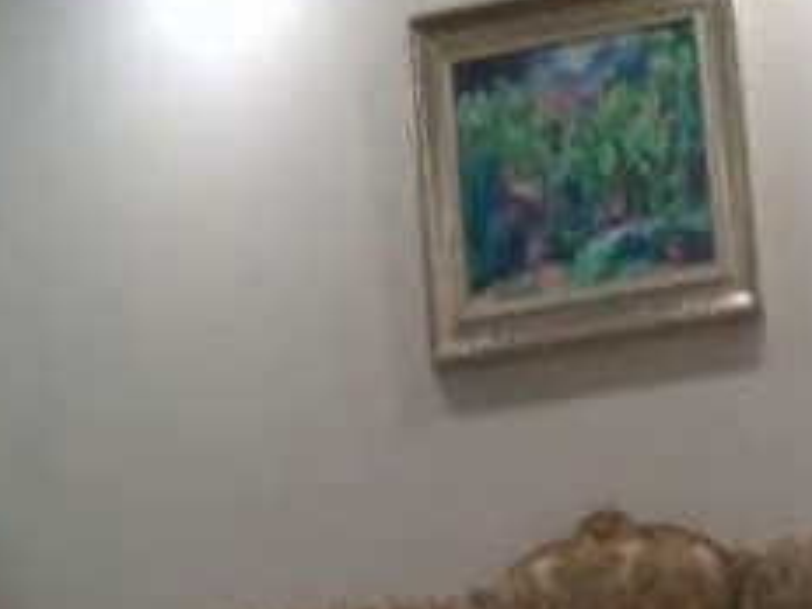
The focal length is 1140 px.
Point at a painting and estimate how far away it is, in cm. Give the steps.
Position in the image: (579, 106)
Edges: (422, 177), (742, 148)
Apparent size = √((742 - 422)² + (177 - 148)²) = 321 px
Real size ≈ 78.2 cm
Distance from the camera = focal length × real size / apparent size = 1140 × 78.2 / 321 = 277.7 cm
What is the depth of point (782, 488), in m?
2.71
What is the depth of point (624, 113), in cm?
277.5
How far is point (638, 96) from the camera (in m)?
2.77
